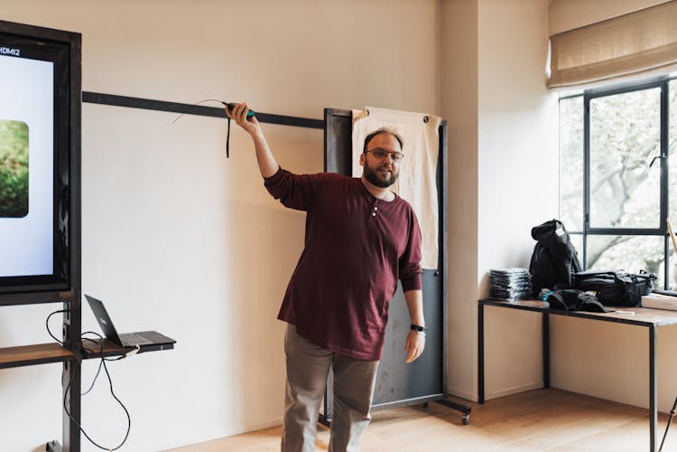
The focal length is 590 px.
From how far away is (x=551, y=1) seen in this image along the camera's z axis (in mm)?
4488

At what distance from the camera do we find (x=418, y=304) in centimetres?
267

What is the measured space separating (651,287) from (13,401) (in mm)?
3671

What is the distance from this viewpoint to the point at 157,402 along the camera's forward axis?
3.14 m

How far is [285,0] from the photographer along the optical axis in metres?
3.55

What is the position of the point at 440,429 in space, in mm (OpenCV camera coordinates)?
(619, 1229, 3564)

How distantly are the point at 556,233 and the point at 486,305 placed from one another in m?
0.69

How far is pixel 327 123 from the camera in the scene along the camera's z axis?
3412mm

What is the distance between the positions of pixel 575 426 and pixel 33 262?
3169mm

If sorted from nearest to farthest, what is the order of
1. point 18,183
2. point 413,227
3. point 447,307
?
1. point 18,183
2. point 413,227
3. point 447,307

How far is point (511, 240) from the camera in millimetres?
4293

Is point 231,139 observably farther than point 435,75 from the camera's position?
No

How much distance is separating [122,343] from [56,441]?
0.89 m

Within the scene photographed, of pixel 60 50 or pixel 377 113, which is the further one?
pixel 377 113

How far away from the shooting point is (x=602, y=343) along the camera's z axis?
4188 millimetres

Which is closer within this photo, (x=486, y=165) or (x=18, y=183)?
(x=18, y=183)

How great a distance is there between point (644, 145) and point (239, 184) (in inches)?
110

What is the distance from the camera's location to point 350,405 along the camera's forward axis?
2570mm

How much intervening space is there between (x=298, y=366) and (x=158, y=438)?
3.79ft

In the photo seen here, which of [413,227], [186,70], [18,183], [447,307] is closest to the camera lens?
[18,183]

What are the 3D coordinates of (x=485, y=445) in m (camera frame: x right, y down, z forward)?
(0.83, 1.23, 3.32)

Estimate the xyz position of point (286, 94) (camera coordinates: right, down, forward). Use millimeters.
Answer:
(-315, -796, 3580)

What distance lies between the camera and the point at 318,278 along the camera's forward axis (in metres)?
2.47
